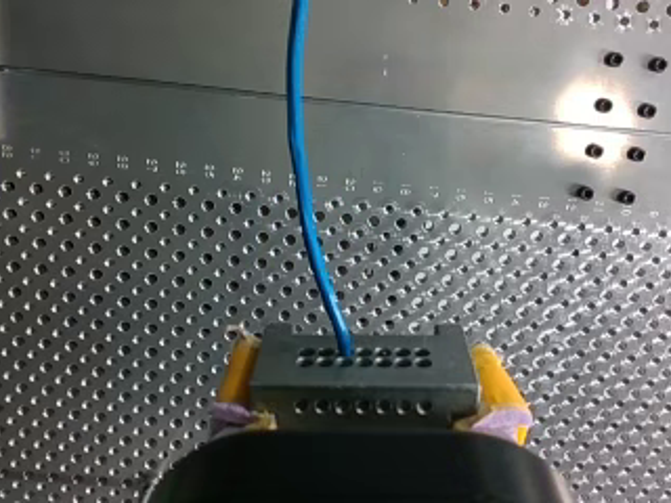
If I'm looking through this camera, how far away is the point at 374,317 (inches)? Its depth is about 18.8 in.
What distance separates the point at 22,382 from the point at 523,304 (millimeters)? roughly 392 mm
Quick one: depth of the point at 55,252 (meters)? The camera is 0.469 m from the point at 55,252.
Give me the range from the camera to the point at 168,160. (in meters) Roughly 0.448 m.
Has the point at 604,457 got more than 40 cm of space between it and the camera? Yes.
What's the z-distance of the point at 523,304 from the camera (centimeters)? 47.2 cm, roughly.
